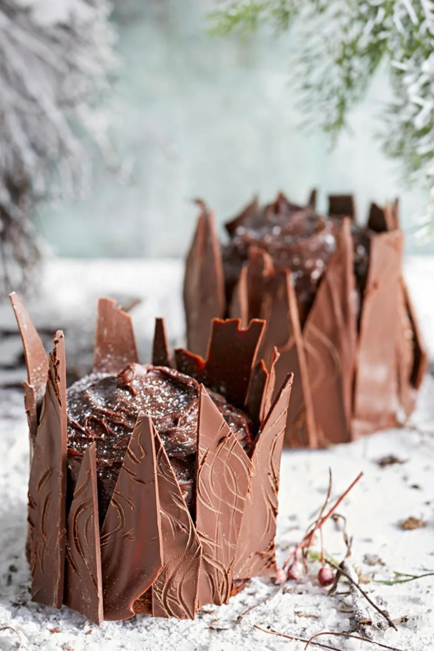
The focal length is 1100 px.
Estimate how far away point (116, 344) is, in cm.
41.1
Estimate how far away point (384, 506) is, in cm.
43.9
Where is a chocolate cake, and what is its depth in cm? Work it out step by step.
Pixel: (151, 471)
Endpoints: (122, 619), (161, 320)
Span in the image = √((161 − 122)² + (619 − 320)²) = 302 px
Real span ≈ 9.7 cm
Distance from the camera = focal length × real span / span in the image = 1100 × 9.7 / 302 = 35.3 cm
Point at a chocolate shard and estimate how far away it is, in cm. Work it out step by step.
Pixel: (49, 486)
Endpoints: (44, 603), (59, 330)
Span in the image = √((59 − 44)² + (603 − 330)²) = 273 px
Real span ≈ 8.8 cm
Distance from the camera = focal length × real span / span in the image = 1100 × 8.8 / 273 = 35.5 cm
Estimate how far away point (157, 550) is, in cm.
34.0
